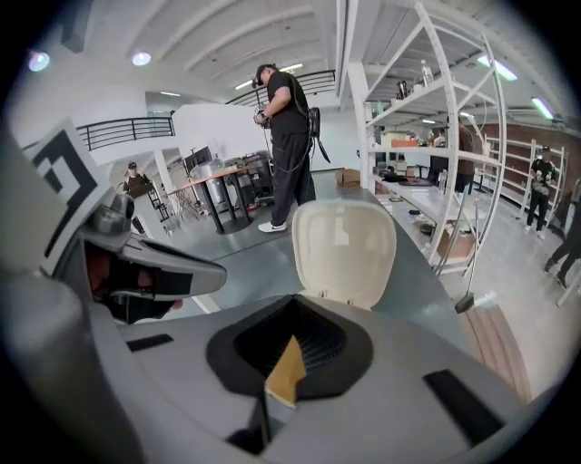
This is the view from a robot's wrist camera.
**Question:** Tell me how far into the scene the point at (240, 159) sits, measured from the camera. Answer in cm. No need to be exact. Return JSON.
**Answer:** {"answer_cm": 281}

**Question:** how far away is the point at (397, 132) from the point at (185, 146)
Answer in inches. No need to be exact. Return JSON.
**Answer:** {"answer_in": 218}

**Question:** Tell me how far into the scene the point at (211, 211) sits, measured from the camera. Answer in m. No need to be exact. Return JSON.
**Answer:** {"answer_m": 1.60}

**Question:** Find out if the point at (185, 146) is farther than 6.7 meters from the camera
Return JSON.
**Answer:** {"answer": false}

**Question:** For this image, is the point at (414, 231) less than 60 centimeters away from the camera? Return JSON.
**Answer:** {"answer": false}

